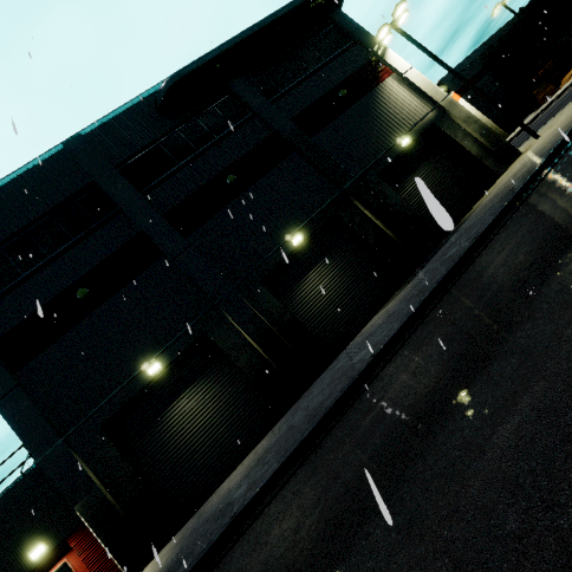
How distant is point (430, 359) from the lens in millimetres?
7369

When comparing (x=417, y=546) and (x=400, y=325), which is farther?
(x=400, y=325)

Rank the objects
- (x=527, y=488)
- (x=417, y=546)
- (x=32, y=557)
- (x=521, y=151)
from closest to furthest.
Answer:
1. (x=527, y=488)
2. (x=417, y=546)
3. (x=32, y=557)
4. (x=521, y=151)

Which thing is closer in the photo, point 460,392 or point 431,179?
point 460,392

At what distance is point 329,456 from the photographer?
7574 millimetres

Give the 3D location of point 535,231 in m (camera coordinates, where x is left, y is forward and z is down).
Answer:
(-5.41, 8.56, -1.21)

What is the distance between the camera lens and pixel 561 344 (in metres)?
4.42

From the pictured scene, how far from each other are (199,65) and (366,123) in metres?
8.73

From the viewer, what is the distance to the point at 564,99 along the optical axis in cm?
2924

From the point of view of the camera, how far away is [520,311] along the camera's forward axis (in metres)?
5.94

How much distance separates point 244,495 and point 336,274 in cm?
998

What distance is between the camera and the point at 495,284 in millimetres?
7864

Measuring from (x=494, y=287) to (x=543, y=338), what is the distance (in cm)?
315

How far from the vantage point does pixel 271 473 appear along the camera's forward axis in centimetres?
880

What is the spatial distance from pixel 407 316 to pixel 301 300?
245 inches

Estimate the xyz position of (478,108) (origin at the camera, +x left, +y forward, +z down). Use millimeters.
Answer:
(-23449, 47304, -21912)

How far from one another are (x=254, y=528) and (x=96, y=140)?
1659cm

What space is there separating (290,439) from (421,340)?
4.31m

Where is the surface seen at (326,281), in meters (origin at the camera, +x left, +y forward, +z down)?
(-1.74, 16.71, -0.20)

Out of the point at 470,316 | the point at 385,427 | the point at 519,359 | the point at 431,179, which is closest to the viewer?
the point at 519,359

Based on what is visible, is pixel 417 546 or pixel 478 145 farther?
pixel 478 145

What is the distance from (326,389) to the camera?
11641 mm

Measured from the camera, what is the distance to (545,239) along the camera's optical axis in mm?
7640
